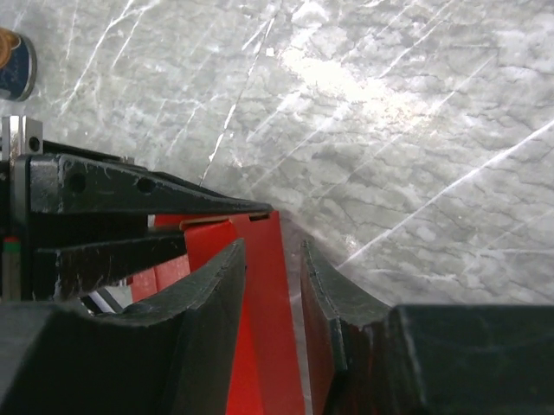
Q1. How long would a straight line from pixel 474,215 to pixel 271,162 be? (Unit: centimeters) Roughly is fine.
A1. 12cm.

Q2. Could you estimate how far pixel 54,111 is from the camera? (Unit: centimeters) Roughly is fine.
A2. 35cm.

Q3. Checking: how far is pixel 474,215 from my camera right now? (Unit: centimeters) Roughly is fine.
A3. 17cm.

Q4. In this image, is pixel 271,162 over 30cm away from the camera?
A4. No.

